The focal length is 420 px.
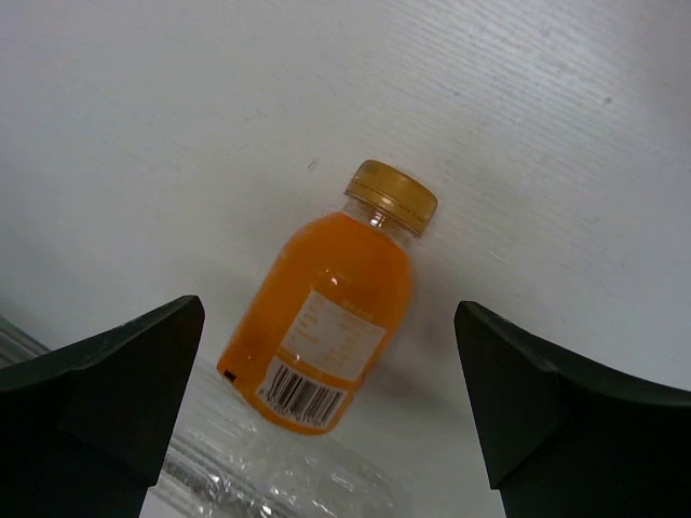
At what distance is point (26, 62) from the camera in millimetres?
251

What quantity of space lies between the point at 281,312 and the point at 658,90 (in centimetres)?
18.4

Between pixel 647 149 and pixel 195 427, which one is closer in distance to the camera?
pixel 647 149

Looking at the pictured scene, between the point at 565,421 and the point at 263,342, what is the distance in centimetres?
12.4

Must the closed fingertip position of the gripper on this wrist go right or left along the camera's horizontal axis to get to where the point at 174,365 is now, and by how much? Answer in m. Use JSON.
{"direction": "left", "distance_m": 0.046}

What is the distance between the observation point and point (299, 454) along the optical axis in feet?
0.85

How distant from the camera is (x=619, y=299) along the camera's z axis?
0.20m

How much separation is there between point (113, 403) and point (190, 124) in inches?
7.05

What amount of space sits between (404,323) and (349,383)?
5.6cm

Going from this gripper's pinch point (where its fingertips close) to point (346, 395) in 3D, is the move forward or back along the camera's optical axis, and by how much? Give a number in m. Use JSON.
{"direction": "forward", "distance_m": 0.040}

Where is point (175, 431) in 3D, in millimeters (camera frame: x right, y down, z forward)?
(-100, 98, 247)

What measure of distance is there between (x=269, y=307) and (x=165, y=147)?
0.13m

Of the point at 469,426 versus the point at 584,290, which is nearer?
the point at 584,290

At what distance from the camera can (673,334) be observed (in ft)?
0.64

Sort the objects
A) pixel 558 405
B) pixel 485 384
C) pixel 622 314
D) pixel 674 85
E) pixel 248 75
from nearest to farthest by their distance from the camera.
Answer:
pixel 558 405 → pixel 485 384 → pixel 674 85 → pixel 622 314 → pixel 248 75

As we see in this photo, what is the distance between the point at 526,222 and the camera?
20.1 cm

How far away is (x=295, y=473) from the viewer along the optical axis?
0.820ft

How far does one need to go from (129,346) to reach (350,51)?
6.67 inches

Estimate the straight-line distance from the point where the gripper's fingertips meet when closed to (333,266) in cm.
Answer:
3.3

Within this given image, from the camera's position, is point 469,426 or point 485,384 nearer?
point 485,384

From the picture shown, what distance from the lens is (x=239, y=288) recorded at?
0.25 meters

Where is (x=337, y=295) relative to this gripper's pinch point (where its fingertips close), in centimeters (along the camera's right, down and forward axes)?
(0.3, -0.4, 2.6)

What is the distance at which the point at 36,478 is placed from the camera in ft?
0.24

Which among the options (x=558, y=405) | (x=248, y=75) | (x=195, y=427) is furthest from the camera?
(x=195, y=427)

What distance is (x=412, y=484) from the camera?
0.25m

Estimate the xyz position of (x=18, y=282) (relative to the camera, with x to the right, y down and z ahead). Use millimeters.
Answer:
(-228, 12, 291)

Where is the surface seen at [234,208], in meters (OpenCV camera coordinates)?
(-0.062, -0.032, 0.238)
